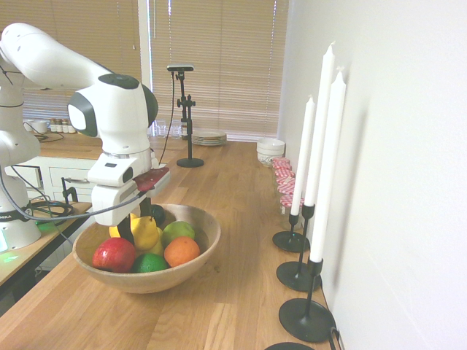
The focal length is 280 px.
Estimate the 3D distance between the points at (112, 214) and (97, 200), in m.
0.035
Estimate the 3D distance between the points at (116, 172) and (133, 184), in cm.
7.6
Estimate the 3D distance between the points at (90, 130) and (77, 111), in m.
0.040
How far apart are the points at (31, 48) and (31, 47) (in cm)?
0.2
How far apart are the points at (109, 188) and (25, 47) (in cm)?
40.0
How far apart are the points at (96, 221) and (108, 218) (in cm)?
2.7
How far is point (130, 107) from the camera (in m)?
0.488
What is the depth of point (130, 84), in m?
0.489
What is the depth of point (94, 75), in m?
0.664
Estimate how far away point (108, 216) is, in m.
0.500
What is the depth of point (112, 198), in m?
0.493
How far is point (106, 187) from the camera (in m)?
0.497
